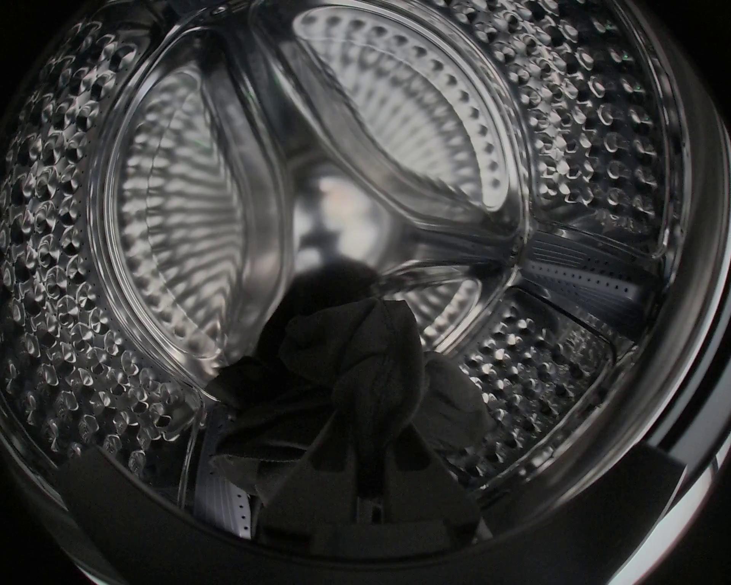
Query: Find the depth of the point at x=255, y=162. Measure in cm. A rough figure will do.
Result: roughly 11 cm
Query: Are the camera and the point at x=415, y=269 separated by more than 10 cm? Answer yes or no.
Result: yes
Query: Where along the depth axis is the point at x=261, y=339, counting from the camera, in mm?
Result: roughly 159 mm
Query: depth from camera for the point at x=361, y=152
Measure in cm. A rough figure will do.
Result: roughly 12 cm
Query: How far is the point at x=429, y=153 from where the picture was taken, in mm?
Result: roughly 150 mm
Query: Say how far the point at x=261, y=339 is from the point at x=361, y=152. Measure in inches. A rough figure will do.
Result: roughly 7 in
